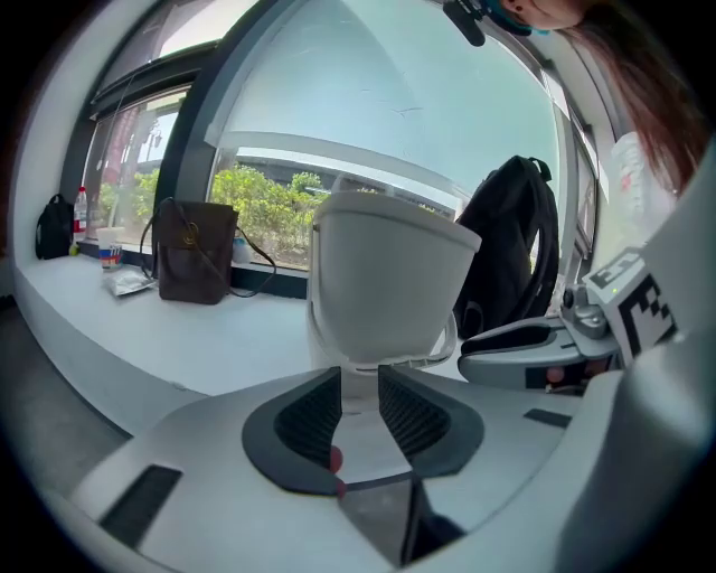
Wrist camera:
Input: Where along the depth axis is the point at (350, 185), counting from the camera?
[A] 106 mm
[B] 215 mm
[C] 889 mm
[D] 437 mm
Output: [D]
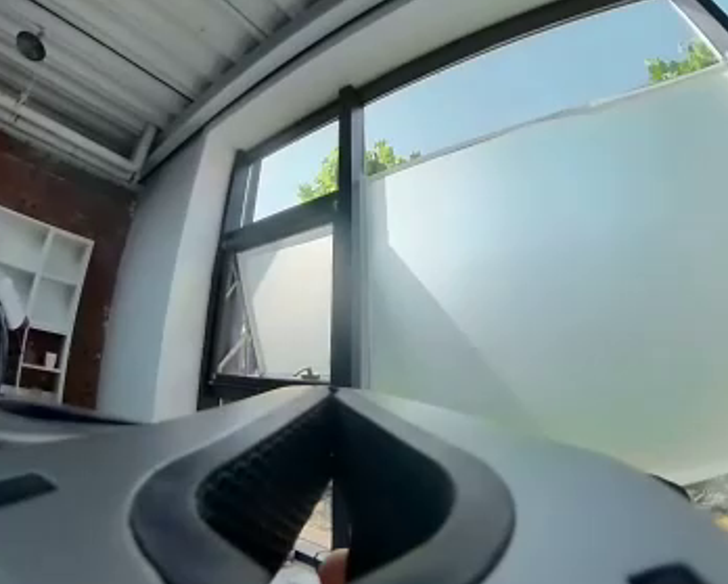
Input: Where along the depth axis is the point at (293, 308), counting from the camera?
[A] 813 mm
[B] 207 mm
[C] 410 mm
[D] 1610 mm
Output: [D]
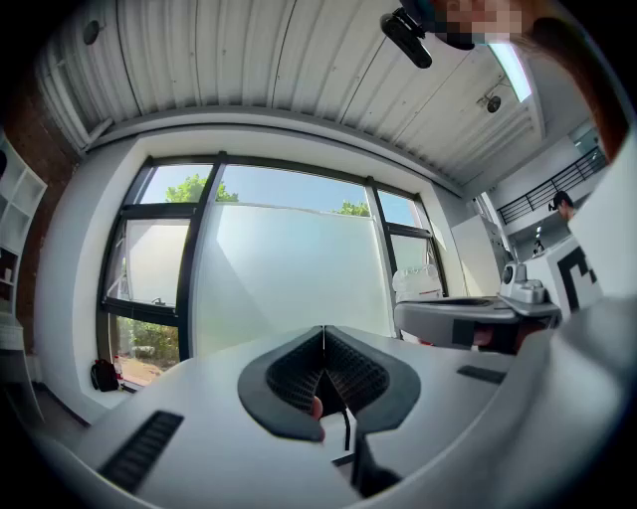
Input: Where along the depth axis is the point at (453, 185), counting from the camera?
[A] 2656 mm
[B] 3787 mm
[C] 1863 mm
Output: [C]
